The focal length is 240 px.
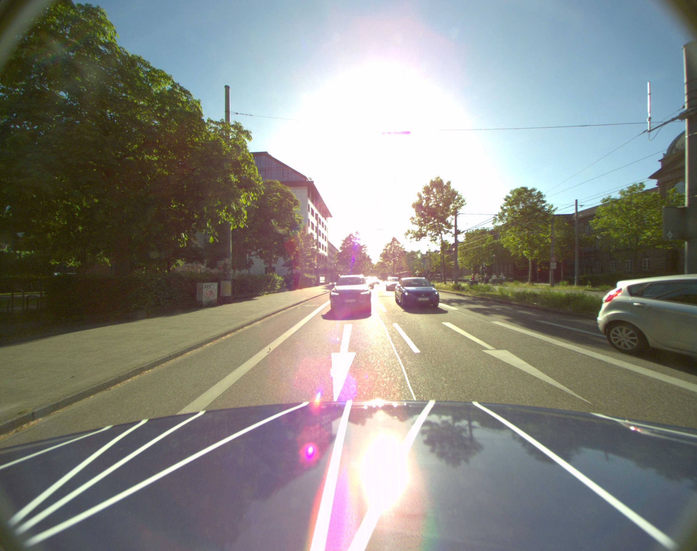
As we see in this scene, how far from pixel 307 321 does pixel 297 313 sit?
8.47 ft

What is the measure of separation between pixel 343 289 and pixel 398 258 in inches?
2333

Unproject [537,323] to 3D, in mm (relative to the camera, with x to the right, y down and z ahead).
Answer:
(6219, 1491, 8131)

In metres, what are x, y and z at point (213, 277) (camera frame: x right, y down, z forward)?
(-8.54, -0.04, 15.33)

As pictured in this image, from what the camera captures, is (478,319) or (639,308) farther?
(478,319)

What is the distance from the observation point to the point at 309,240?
120ft

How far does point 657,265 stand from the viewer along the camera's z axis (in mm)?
42243

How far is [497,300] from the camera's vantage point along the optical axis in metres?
14.0

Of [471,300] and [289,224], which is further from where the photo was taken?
[289,224]

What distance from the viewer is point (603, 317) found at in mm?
4803

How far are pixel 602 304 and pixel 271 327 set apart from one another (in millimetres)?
8668

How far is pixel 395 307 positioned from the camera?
13.2m

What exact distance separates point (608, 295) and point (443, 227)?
22.8 metres

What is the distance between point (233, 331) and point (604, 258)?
78535 millimetres

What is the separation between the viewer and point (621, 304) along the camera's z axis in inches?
184

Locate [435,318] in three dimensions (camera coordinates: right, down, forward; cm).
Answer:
(336, 158, 957)

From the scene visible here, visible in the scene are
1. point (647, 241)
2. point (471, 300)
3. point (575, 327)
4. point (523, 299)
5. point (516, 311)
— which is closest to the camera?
point (575, 327)

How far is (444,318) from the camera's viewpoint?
9.39 m

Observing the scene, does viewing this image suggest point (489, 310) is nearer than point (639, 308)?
No

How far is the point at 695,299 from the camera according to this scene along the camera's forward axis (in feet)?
12.6

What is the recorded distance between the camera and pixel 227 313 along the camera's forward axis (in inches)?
419

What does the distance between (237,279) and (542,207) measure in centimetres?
3457

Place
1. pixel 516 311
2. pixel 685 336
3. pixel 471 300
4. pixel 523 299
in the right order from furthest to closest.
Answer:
pixel 471 300 > pixel 523 299 > pixel 516 311 > pixel 685 336
